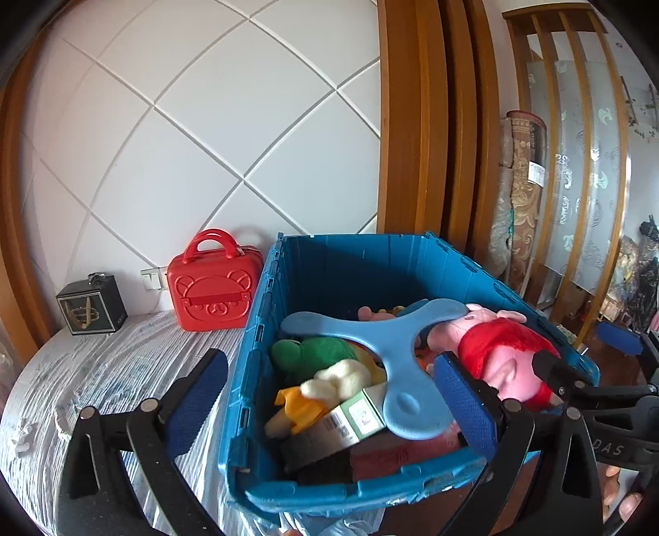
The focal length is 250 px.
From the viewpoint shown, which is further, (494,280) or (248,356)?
(494,280)

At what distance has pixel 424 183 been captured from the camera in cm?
67.8

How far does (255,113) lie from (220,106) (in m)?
0.11

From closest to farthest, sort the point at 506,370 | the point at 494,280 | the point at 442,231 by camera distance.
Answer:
1. the point at 506,370
2. the point at 494,280
3. the point at 442,231

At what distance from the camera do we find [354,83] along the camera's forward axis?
0.61 metres

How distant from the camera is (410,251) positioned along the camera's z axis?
61.9cm

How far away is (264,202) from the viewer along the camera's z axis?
711 mm

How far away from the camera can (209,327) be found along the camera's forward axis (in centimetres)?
65.3

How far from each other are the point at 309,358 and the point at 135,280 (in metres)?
0.78

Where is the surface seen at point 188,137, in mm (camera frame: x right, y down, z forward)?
(-402, -403, 564)

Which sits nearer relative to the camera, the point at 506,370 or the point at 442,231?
the point at 506,370

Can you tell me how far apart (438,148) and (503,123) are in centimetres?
43.5

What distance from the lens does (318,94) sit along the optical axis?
23.85 inches

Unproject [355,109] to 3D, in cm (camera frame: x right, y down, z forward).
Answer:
(8.4, -51.7, 65.1)

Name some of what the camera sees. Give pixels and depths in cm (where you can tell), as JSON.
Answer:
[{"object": "red bear-face case", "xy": [214, 284], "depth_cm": 61.0}, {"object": "light blue three-armed boomerang", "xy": [383, 354], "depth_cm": 22.3}, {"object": "blue crate", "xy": [354, 247], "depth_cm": 60.1}, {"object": "red dress", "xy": [511, 333], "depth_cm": 19.2}, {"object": "small black box", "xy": [92, 305]}, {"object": "small green-and-white box", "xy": [354, 416], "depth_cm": 16.4}]

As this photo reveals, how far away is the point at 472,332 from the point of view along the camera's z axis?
23.6cm

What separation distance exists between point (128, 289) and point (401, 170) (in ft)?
3.19

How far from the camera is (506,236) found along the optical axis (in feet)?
2.68
